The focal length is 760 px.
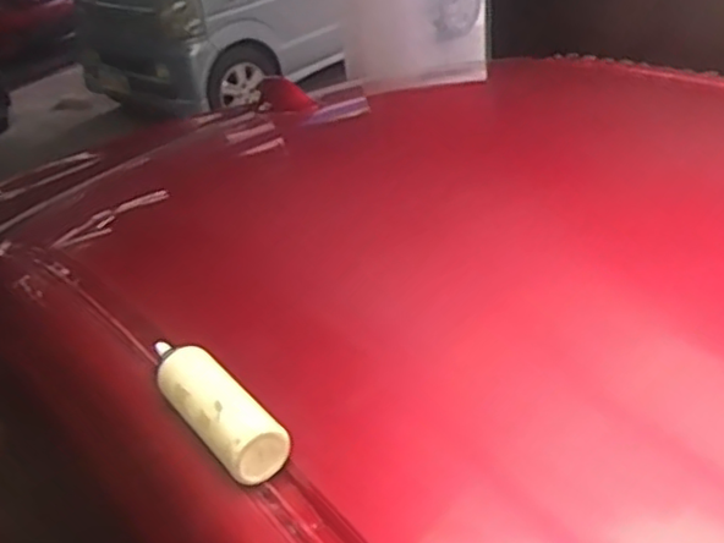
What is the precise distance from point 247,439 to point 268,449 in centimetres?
2.2

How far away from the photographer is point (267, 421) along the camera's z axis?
2.074 feet

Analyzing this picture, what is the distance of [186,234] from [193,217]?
39 mm

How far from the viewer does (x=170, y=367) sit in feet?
2.296

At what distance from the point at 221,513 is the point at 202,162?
1.060 m

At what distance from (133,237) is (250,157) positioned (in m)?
0.291

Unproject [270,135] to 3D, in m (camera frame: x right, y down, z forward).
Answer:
(-0.189, -0.283, 1.582)

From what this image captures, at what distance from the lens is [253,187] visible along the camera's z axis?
1.616 m

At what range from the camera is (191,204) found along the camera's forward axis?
159.4cm

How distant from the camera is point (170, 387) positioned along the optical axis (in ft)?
2.272

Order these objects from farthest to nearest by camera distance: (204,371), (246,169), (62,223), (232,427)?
1. (246,169)
2. (62,223)
3. (204,371)
4. (232,427)

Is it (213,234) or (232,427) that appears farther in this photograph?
(213,234)

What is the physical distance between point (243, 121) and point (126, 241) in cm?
34.2

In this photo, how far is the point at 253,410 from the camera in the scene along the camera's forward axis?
0.641 metres

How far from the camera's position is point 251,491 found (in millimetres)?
630

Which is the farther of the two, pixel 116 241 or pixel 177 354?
pixel 116 241

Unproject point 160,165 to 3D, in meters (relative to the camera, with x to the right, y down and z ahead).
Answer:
(-0.405, -0.213, 1.536)

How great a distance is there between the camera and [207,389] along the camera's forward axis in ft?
2.146

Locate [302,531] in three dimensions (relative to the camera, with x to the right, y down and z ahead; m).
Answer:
(-0.045, 0.199, 0.585)

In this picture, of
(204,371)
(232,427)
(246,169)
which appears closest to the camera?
(232,427)

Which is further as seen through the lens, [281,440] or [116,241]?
[116,241]

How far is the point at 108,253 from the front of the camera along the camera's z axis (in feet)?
4.979

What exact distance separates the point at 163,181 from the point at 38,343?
39.1 cm
